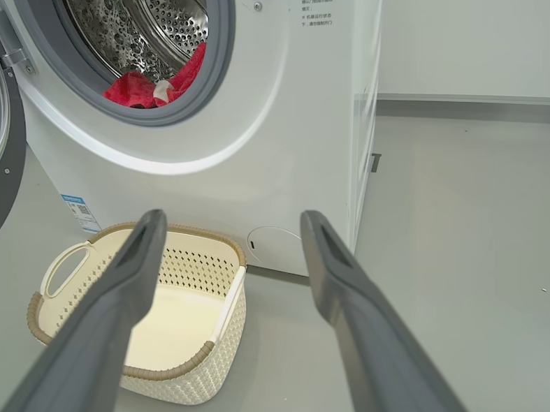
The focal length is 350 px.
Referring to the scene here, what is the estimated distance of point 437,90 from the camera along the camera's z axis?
937 mm

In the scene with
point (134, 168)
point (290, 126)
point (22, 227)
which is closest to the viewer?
point (290, 126)

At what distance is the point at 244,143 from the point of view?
45.4 cm

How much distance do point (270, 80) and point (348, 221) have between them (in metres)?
0.217

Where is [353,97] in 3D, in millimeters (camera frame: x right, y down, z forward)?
(83, -118, 390)

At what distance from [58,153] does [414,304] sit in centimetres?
66.6

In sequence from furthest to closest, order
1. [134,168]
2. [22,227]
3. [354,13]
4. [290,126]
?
[22,227]
[134,168]
[290,126]
[354,13]

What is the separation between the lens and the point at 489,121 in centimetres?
100.3

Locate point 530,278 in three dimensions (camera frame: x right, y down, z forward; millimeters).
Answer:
(406, 117, 604)

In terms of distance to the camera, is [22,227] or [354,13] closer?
[354,13]

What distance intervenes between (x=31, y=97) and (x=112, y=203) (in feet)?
0.739

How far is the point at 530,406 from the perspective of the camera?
45.2 cm

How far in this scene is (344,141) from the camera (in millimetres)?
415

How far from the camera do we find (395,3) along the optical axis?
827 millimetres

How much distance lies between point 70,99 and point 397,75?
780 mm

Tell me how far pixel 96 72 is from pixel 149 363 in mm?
473

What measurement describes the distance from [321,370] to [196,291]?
24.7 cm

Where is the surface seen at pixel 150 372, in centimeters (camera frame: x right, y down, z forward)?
(-14.9, 20.1, 38.6)

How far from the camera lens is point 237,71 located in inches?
16.30

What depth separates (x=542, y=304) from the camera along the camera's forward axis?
0.565 meters

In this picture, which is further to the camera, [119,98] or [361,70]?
[119,98]

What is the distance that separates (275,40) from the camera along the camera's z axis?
1.234 feet

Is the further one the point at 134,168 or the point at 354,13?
the point at 134,168
